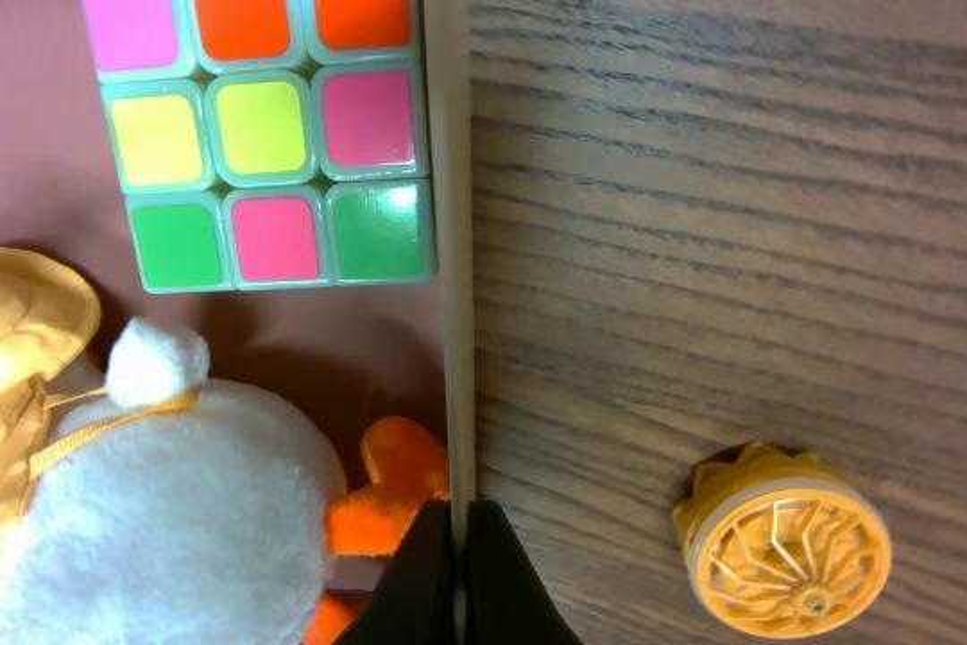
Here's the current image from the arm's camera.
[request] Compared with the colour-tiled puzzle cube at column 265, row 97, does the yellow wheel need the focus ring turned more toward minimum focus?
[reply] no
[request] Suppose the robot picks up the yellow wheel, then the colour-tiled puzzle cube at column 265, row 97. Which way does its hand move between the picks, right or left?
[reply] left
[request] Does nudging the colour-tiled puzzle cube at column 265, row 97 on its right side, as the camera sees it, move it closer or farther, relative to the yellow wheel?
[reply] farther
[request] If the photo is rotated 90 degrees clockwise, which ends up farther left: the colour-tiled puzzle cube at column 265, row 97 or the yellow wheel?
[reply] the yellow wheel
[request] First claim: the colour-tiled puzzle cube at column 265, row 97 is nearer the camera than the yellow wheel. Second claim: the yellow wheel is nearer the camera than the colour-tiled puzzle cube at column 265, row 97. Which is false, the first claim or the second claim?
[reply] the second claim
